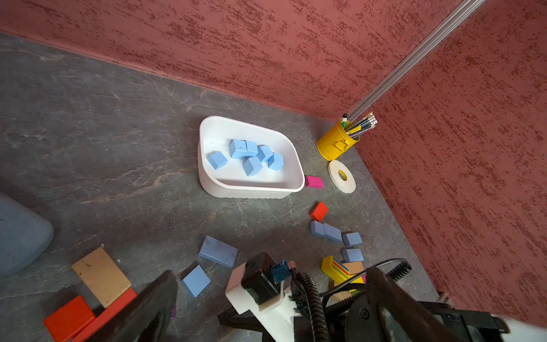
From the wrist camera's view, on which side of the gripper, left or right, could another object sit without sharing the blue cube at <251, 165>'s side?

Right.

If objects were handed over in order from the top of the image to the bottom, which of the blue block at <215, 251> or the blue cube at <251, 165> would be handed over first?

The blue cube.

